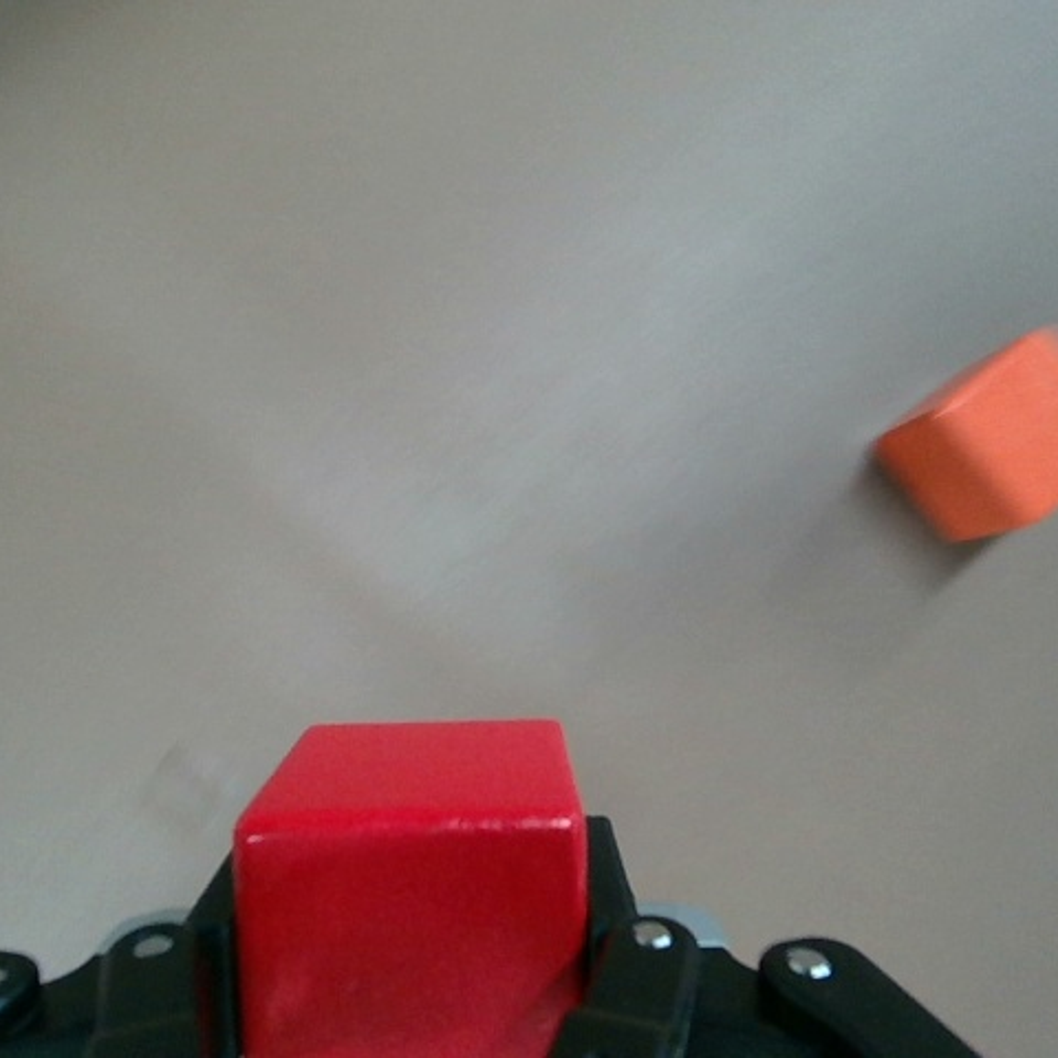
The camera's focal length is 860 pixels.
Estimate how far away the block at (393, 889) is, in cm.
12.3
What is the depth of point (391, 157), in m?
0.34
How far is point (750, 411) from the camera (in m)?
0.33
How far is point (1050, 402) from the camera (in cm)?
28.3
